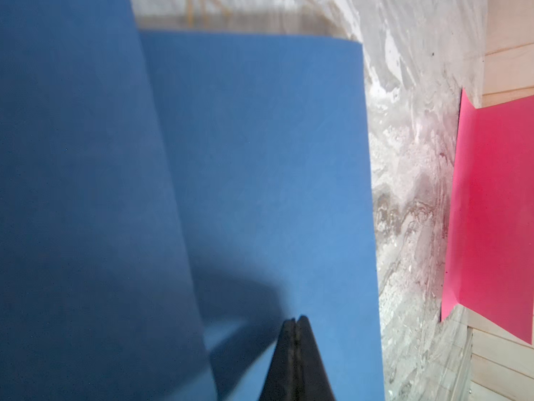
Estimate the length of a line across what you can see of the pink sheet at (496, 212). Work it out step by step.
Real size: about 27.8 cm
Edges: (484, 316), (510, 101)
Size in pixels = sqrt((510 - 484)^2 + (316 - 101)^2) = 217 px
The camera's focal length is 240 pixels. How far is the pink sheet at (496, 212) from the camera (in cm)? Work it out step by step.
Distance = focal length * real size / size in pixels = 240 * 27.8 / 217 = 30.7 cm
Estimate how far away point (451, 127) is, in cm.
28.7
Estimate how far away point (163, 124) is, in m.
0.063
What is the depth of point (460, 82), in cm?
30.1
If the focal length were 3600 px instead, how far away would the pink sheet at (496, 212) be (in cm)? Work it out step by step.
Distance = focal length * real size / size in pixels = 3600 * 27.8 / 217 = 461.2 cm
